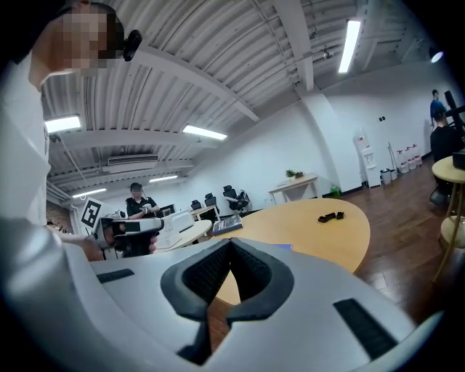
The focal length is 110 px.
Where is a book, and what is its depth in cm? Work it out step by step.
Pixel: (233, 222)
Opposite edges: (212, 229), (241, 220)
Size in the image = √((241 - 212)² + (229 - 220)²) = 30 px
True size ≈ 26.2 cm
Depth = focal length × true size / size in the image = 110 × 26.2 / 30 = 96.1 cm
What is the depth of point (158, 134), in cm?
224.7
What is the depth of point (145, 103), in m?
1.42
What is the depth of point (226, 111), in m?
2.57
